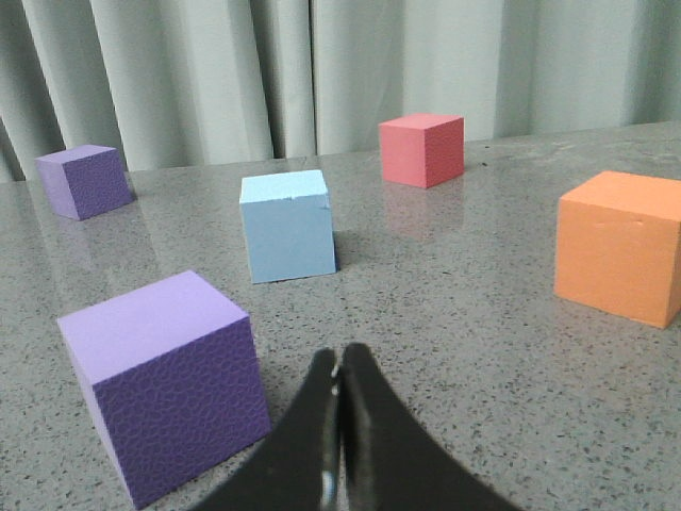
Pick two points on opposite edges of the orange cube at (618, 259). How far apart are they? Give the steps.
Real size ≈ 8.4 cm
Edge pixels: (616, 313), (623, 173)
Apparent size = √((623 − 616)² + (313 − 173)²) = 140 px
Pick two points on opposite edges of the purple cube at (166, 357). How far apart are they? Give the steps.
Real size ≈ 8.3 cm
Edge pixels: (140, 288), (207, 467)
Apparent size = √((207 − 140)² + (467 − 288)²) = 191 px
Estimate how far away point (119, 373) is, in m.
0.18
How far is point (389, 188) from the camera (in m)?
0.53
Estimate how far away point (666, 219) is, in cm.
25.4
